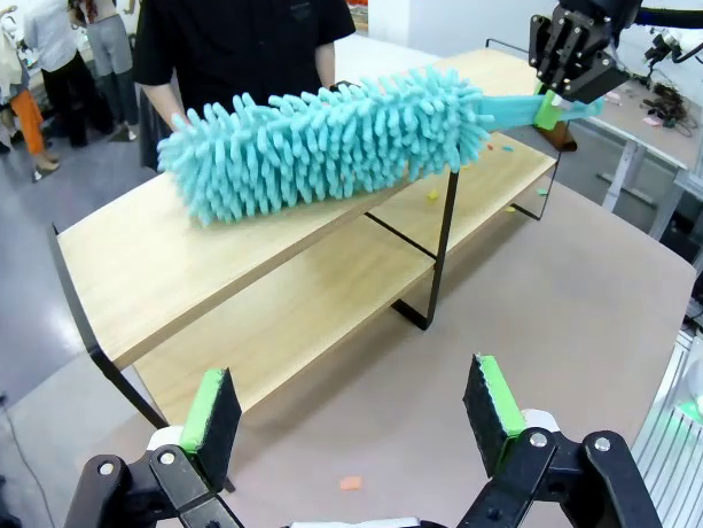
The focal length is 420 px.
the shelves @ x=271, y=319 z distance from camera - 50.5 cm
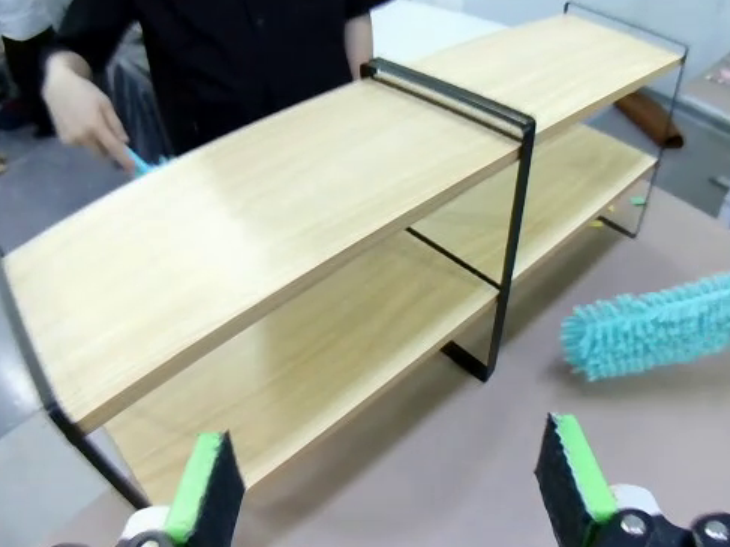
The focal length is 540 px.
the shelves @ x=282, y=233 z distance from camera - 36.6 cm
